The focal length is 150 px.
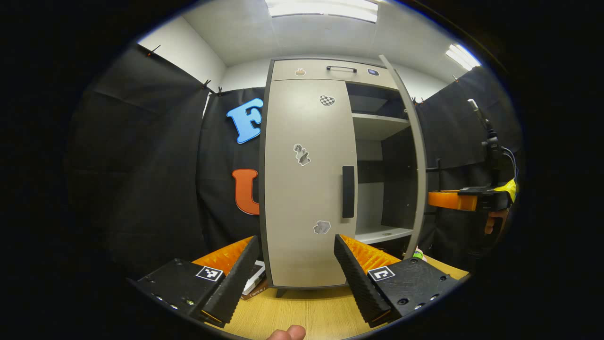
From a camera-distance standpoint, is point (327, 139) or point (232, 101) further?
point (232, 101)

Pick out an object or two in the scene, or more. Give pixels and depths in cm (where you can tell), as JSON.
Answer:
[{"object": "dark vertical handle", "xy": [348, 191], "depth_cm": 33.7}, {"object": "top drawer", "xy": [330, 71], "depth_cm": 40.2}, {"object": "wooden tabletop", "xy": [306, 311]}]

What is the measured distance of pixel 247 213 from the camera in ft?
2.515

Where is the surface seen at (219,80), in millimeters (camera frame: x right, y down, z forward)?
(-968, -1236, 1268)

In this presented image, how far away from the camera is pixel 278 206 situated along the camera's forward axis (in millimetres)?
366

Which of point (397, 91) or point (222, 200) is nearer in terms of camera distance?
point (397, 91)

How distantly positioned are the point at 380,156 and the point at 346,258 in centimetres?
65.1

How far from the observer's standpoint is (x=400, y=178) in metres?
0.496

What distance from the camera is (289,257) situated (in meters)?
0.361

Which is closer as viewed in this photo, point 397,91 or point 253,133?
point 397,91

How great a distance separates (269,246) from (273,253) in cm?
3.1

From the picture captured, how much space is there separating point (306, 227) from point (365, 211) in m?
0.395

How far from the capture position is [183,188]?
0.615 metres

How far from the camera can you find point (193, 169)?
0.697 m

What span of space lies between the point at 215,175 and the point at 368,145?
82.2 cm

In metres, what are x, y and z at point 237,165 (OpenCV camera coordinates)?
(-0.361, -0.043, 0.798)

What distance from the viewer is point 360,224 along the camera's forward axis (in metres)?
0.631

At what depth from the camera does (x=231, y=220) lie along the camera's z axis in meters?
0.750
